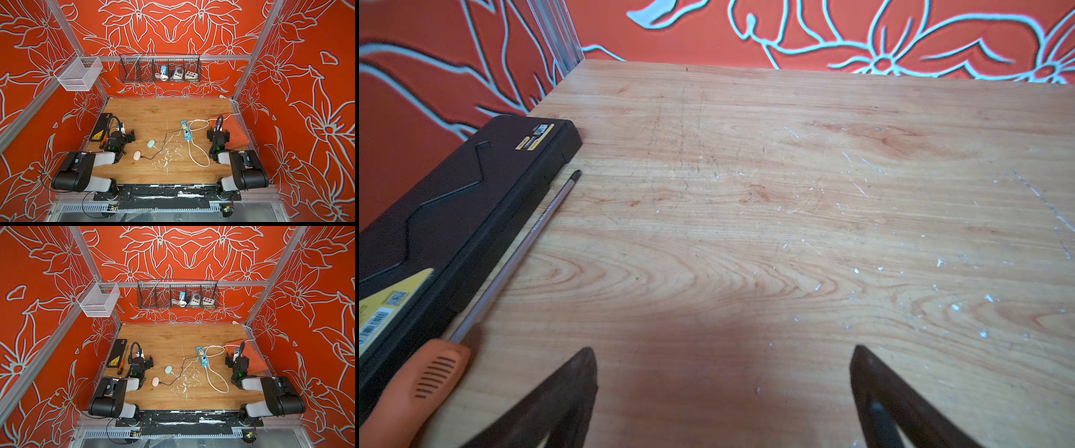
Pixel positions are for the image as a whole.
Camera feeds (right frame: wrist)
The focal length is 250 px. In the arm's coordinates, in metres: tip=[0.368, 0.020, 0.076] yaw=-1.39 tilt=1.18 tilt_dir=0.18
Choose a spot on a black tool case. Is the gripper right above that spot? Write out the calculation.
Black tool case: pixel (456, 202)
Spot straight below the gripper: (723, 388)
Error right in the picture ≈ -0.211 m
Error up in the picture ≈ 0.116 m
Picture right, in the arm's axes = (cos(yaw), sin(yaw)) = (cos(-1.39), sin(-1.39)) = (0.180, -0.984)
Picture up, in the arm's axes = (-sin(yaw), cos(yaw)) = (0.984, 0.180)
Move = error right * picture right + error up * picture up = -0.211 * (0.180, -0.984) + 0.116 * (0.984, 0.180) = (0.076, 0.229) m
Goal = tip + move = (0.368, 0.020) + (0.076, 0.229) = (0.444, 0.249) m
Distance to move = sqrt(0.076^2 + 0.229^2) = 0.241 m
Lined up (within 0.02 m)? 0.241 >= 0.02, so no
